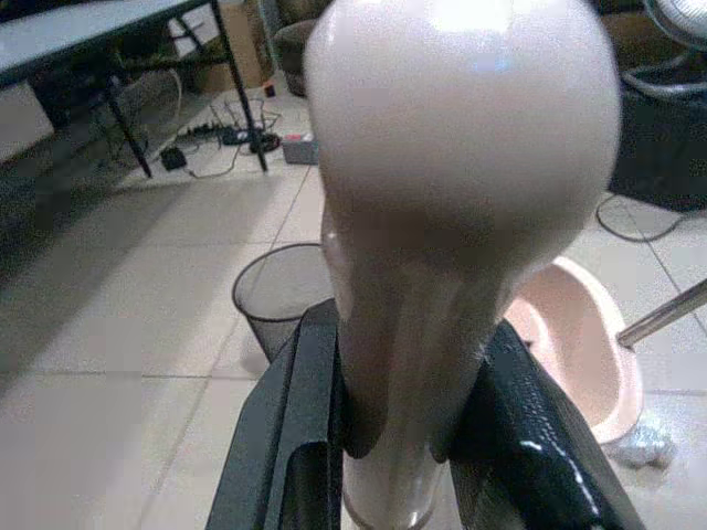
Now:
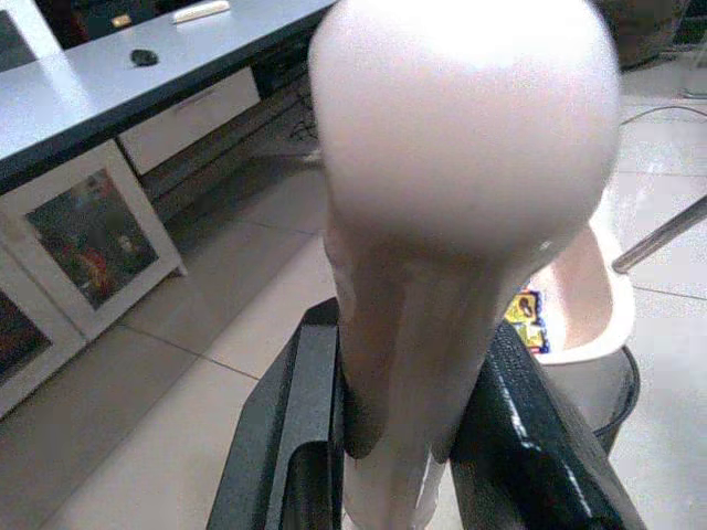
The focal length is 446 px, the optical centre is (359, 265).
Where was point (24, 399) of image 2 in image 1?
out of view
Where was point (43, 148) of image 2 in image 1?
out of view
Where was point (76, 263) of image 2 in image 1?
out of view
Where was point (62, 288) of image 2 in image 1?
out of view
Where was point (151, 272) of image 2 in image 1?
out of view
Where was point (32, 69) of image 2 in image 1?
out of view
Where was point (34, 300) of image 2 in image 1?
out of view
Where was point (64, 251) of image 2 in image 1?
out of view
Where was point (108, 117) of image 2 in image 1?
out of view
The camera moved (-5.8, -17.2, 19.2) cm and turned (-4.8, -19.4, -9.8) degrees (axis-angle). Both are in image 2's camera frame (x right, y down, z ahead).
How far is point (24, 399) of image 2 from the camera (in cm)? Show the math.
In image 1: out of view, so can't triangulate
Depth ≈ 106.7 cm
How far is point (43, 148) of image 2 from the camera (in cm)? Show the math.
In image 1: out of view, so can't triangulate
Depth ≈ 43.1 cm
